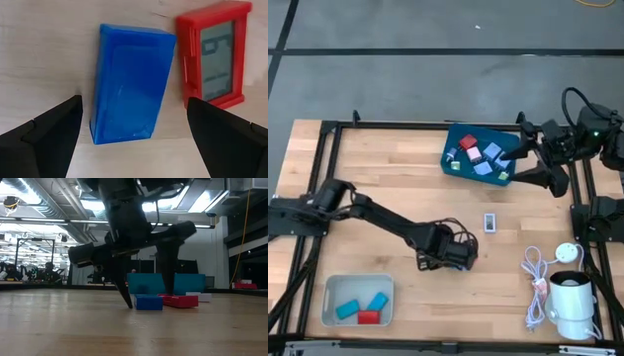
Distance of the blue block at [128, 83] from the lens, in inches? -> Depth: 3.7 in.
Lining up with the blue block at [128, 83] — what's the left/right and up/down move for the gripper, in inches? -> Move 0.1 in to the left and 0.7 in up.
